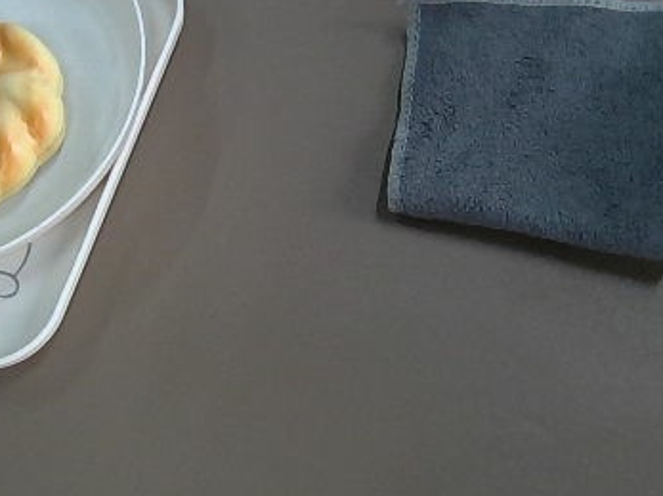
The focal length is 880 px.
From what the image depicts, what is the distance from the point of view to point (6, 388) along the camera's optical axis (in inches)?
14.90

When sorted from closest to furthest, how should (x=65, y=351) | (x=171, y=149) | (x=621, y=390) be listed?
(x=621, y=390)
(x=65, y=351)
(x=171, y=149)

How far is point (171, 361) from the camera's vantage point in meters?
0.38

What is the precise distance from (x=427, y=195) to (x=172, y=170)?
11.9cm

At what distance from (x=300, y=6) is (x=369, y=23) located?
0.04 metres

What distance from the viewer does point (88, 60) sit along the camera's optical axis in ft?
1.41

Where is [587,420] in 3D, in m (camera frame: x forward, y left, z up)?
(0.355, -0.102, -0.069)

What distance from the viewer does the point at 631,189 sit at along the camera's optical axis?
0.38 metres

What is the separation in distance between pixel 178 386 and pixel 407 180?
0.13 metres

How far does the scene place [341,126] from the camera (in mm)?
414

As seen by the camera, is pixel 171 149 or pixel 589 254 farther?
pixel 171 149

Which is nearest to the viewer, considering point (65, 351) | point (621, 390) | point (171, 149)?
point (621, 390)

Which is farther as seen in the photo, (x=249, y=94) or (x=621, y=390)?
(x=249, y=94)

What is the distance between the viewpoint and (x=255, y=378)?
371 mm

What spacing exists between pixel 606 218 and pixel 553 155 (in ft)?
0.12

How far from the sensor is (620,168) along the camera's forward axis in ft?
1.26

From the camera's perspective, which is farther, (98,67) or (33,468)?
(98,67)

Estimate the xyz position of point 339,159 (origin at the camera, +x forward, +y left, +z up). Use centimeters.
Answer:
(40.7, -0.3, 4.1)

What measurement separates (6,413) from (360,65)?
0.744 ft

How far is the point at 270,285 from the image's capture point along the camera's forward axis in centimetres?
38.7

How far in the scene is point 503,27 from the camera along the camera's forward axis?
1.364 ft

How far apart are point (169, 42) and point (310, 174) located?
0.10 meters

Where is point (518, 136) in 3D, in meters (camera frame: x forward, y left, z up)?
(0.394, -0.082, 0.049)
